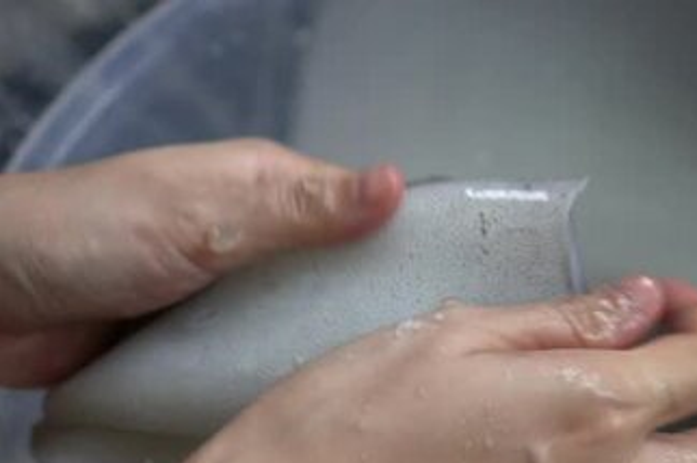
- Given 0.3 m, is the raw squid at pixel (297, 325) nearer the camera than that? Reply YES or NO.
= NO.
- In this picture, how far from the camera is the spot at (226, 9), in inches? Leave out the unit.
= 26.6
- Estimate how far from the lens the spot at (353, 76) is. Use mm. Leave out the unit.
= 712
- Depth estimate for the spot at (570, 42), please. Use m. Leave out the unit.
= 0.699
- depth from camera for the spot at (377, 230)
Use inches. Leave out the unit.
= 22.9
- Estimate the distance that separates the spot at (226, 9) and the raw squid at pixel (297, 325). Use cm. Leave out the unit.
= 13.5
